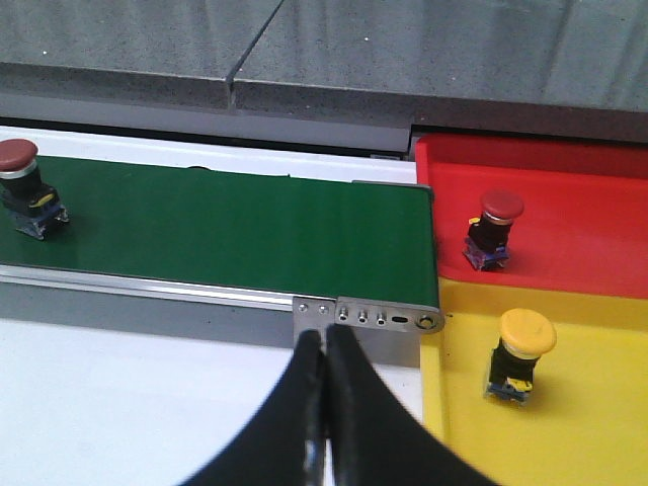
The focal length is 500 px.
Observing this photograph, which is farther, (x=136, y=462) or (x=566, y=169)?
(x=566, y=169)

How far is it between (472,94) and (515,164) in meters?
0.109

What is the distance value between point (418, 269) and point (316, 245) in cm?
8.6

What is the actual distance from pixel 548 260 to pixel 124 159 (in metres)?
0.504

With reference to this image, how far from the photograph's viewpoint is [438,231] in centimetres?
53.3

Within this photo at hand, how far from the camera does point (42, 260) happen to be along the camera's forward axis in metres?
0.397

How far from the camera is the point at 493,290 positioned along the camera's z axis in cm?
43.6

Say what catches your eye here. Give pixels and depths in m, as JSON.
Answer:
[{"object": "yellow tray", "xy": [597, 406], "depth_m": 0.381}, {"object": "red tray", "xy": [567, 182], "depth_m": 0.600}]

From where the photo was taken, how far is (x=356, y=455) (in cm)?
6.7

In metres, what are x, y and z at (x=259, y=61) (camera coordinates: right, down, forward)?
(-0.078, -0.216, 0.636)

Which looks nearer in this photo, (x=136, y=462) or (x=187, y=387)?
(x=136, y=462)

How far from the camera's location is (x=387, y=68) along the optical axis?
0.627 meters

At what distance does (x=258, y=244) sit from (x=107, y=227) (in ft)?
0.432

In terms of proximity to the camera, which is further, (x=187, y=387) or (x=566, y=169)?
(x=566, y=169)

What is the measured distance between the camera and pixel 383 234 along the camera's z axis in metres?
0.426

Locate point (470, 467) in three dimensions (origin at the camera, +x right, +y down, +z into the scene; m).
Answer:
(0.019, 0.030, 0.063)

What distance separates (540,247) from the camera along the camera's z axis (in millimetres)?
514

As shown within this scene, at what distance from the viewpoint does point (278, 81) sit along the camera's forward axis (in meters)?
0.593
